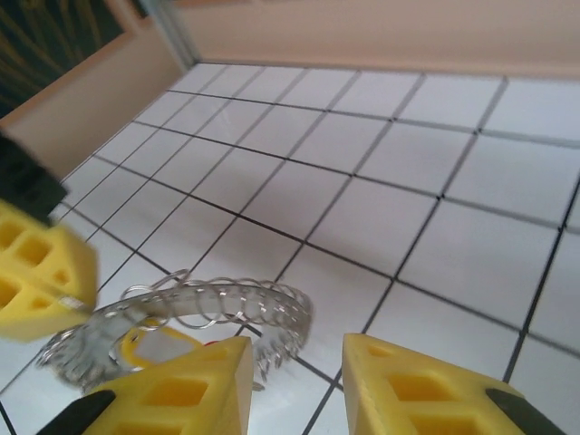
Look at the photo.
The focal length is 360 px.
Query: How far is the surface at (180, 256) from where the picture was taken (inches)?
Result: roughly 16.4 in
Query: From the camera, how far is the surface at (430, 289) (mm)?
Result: roughly 295 mm
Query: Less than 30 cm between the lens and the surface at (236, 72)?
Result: no
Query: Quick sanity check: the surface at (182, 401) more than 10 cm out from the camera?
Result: no
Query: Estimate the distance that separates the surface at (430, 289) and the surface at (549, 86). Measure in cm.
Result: roughly 28.7 cm
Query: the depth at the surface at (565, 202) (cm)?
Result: roughly 30.4 cm
